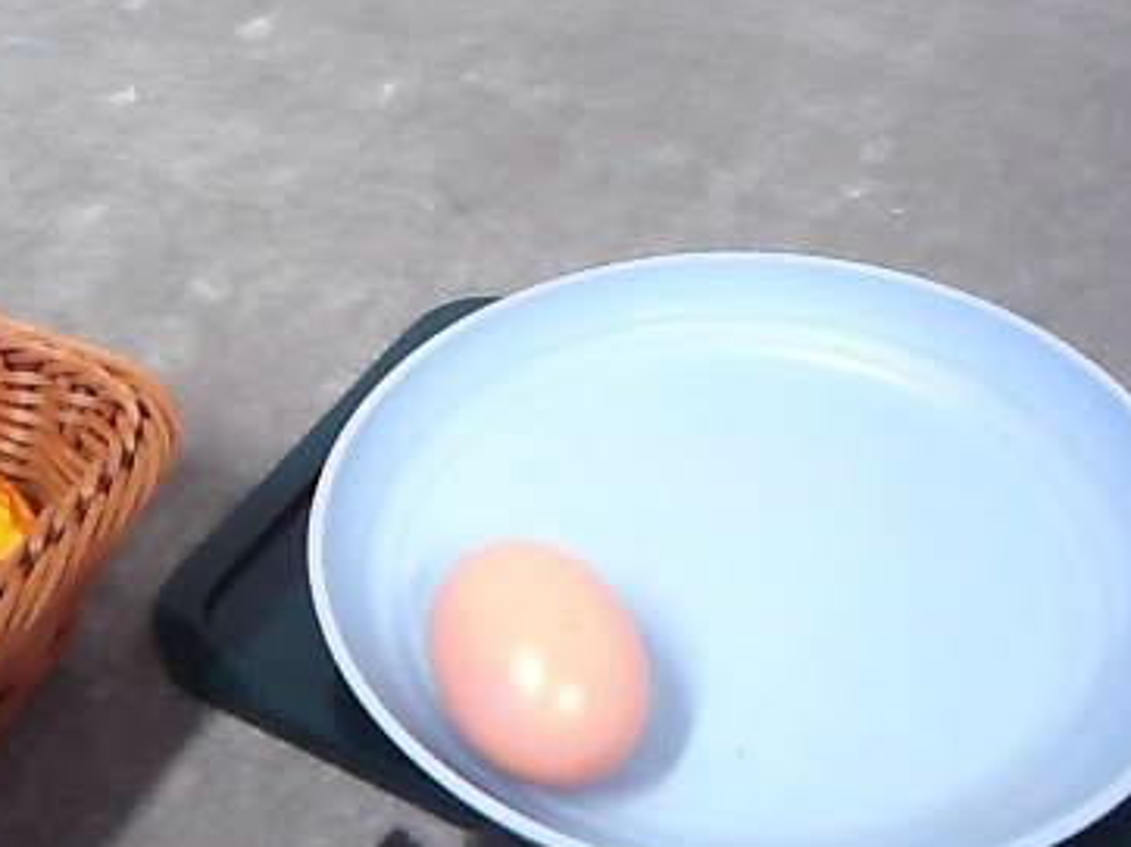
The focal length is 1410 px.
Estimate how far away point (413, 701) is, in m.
0.309
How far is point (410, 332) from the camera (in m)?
0.420
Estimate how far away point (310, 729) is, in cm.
31.9
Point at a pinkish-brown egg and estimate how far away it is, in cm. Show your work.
Position in the image: (538, 651)
Edges: (448, 573), (629, 754)
Span in pixels = √((629 - 448)² + (754 - 573)²) = 256 px
Physical span ≈ 5.3 cm
Depth = focal length · physical span / span in pixels = 1410 · 5.3 / 256 = 29.2 cm
